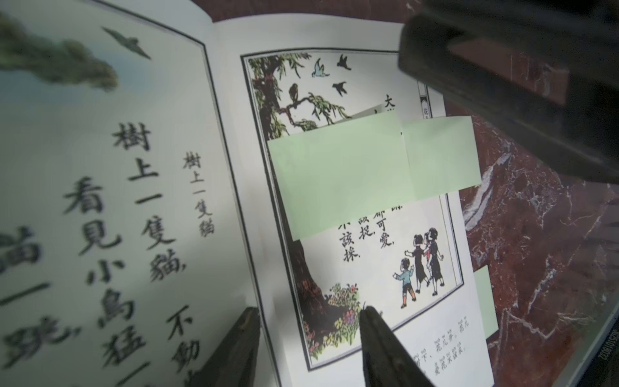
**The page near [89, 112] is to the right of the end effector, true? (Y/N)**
N

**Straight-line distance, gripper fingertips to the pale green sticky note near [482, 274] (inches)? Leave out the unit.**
6.6

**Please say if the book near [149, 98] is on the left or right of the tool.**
left

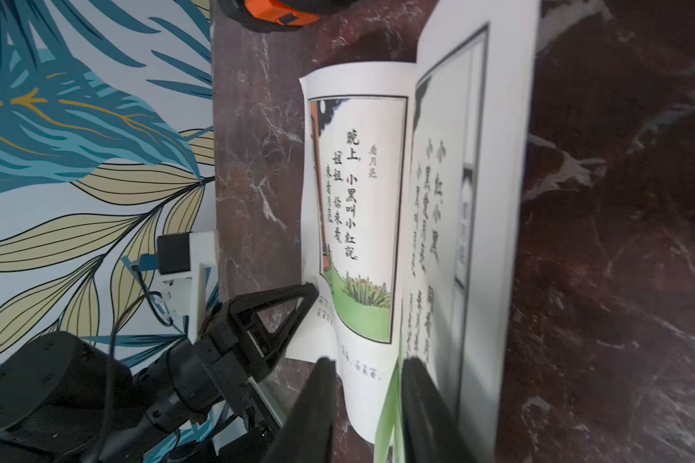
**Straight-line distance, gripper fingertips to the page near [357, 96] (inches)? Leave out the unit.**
6.0

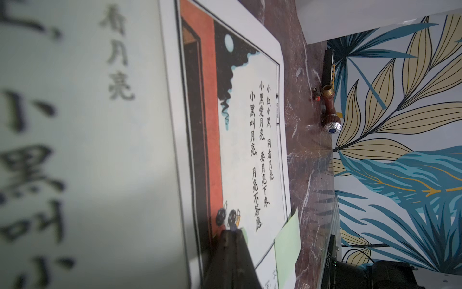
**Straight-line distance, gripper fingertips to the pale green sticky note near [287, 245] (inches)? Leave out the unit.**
5.0

